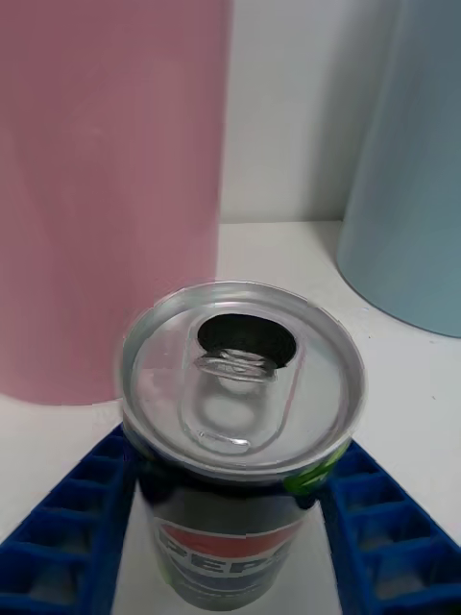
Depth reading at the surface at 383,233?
Around 231 mm.
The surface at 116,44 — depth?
Around 101 mm.
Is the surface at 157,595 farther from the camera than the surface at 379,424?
No.
